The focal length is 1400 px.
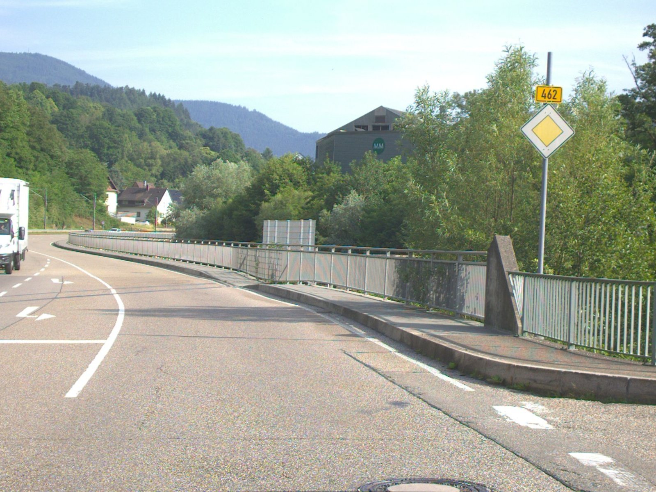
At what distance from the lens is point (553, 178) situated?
24965 mm

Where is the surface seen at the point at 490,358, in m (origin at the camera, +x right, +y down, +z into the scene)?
(1.94, 1.33, 16.85)

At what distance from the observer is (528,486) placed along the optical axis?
899 centimetres

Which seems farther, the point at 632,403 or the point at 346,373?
the point at 346,373

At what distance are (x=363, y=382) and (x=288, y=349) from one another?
4.84 metres

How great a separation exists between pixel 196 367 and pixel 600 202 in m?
10.4

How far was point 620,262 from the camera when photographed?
77.9 ft

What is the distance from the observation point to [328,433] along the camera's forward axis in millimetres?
11452

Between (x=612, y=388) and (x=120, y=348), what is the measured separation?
890 centimetres

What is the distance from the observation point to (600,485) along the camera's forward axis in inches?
356

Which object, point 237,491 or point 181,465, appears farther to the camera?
point 181,465

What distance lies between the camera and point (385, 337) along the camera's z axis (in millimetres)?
23180

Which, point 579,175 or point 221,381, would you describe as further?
point 579,175

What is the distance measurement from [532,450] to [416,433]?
1210 mm

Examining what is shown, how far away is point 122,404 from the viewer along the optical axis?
13.4 meters

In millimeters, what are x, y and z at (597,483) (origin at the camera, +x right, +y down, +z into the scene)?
(1774, 1549, 9263)

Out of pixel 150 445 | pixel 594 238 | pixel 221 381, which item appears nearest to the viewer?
pixel 150 445

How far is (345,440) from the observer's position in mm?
10917

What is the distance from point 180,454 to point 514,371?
19.5 ft

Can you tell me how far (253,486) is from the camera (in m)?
8.95

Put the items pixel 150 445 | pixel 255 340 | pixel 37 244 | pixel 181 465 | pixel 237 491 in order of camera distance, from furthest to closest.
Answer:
pixel 37 244 → pixel 255 340 → pixel 150 445 → pixel 181 465 → pixel 237 491

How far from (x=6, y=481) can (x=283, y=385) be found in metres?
6.58

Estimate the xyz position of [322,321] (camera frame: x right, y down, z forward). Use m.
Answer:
(-0.11, 1.47, 27.45)
